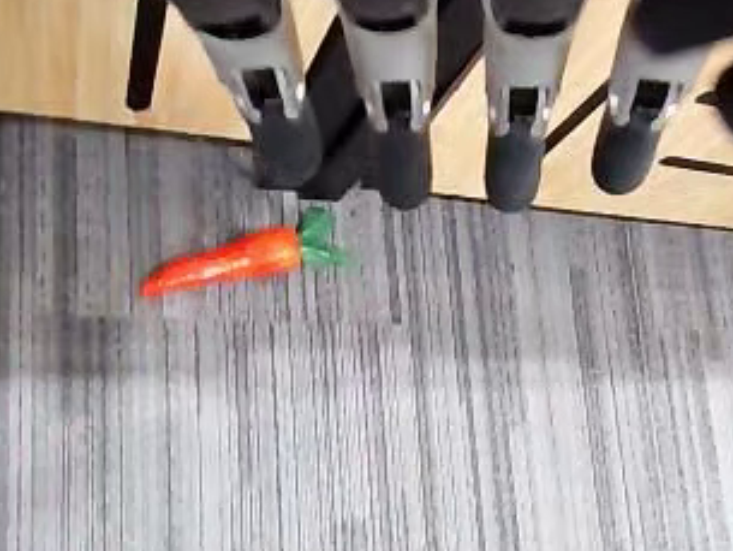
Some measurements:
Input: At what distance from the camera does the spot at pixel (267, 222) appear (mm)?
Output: 714 millimetres.
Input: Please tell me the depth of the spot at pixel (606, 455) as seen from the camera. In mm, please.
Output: 738 millimetres.
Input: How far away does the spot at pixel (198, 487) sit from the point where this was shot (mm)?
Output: 621 millimetres.
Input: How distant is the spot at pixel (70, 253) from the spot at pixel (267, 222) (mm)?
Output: 166 millimetres.
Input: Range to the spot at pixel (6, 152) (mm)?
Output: 672 millimetres.
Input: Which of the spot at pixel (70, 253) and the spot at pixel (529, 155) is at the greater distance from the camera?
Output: The spot at pixel (70, 253).
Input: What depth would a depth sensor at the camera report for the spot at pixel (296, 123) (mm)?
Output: 157 millimetres.
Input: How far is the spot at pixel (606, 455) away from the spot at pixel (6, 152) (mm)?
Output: 624 millimetres.
